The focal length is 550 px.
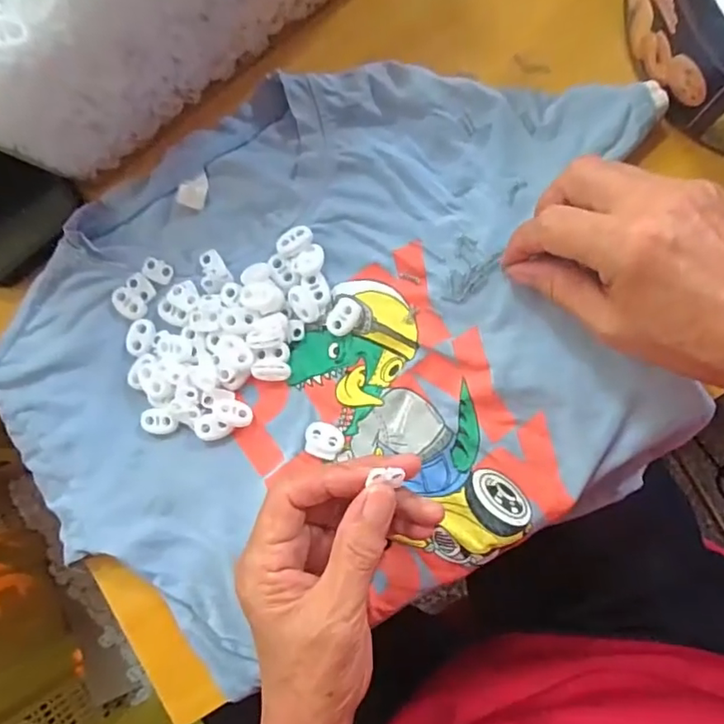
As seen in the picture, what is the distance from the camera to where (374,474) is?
0.257 metres

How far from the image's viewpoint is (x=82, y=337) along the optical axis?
0.338m

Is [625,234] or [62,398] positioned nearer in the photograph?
[625,234]

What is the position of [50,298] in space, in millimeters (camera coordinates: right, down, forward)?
(-191, -39, 345)

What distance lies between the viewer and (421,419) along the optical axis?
315 millimetres

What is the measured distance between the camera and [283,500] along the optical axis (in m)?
0.257

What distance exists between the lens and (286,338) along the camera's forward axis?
32.2 centimetres

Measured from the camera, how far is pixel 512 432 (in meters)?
0.306

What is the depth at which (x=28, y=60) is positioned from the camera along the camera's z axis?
0.810 feet

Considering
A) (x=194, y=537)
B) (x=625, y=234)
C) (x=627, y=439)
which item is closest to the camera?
(x=625, y=234)

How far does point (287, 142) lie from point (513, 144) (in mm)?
134

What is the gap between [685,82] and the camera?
0.928 ft

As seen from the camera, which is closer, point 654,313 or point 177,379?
point 654,313

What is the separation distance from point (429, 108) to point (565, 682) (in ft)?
1.136

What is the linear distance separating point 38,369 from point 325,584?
0.218 meters

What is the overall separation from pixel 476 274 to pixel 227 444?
0.583ft

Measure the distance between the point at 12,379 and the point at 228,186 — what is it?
17.3 cm

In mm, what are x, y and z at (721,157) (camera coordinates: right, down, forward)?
(200, -114, 305)

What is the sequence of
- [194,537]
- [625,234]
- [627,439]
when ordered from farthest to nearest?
[194,537]
[627,439]
[625,234]

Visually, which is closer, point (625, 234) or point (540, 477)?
point (625, 234)

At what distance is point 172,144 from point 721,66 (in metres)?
0.297

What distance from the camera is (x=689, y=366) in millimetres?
243

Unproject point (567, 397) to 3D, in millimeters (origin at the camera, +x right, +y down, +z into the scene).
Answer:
(111, 19, 297)
